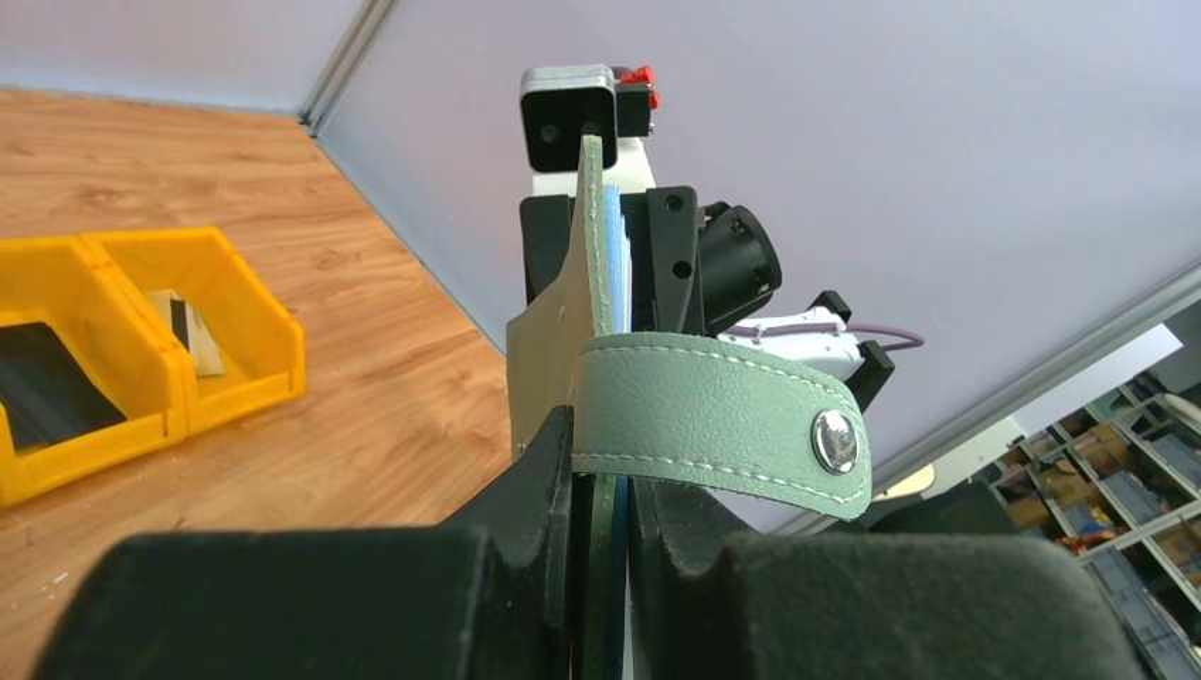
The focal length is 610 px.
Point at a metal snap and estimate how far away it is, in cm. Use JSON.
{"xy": [837, 439], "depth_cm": 10.0}
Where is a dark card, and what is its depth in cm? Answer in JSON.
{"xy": [57, 381], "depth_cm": 47.6}
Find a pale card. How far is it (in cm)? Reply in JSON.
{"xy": [198, 333], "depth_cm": 58.8}
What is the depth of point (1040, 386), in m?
0.769
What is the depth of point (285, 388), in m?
0.583
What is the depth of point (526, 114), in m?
0.265
